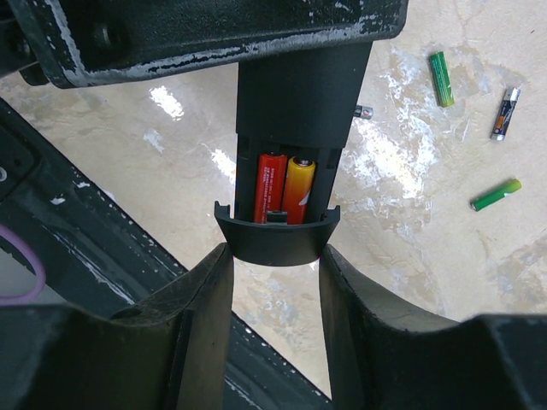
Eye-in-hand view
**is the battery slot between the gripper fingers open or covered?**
open, batteries exposed

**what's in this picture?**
A wrist-camera view of a black device with a red and a yellow-orange battery in its open slot, above a pale mottled surface with loose batteries on it.

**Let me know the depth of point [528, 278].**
about 335 millimetres

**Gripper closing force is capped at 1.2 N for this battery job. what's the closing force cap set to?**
The closing force cap is 1.2 N.

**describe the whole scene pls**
Two dark gripper fingers reach in from the bottom toward a black device holding a red and a yellow-orange battery side by side. Three more batteries, two green and one dark with a lighter end, lie loose on a shiny beige mottled surface to the right. Worn black parts with scuffed edges fill the upper left and left side, with a bit of a purple loop at the left edge.

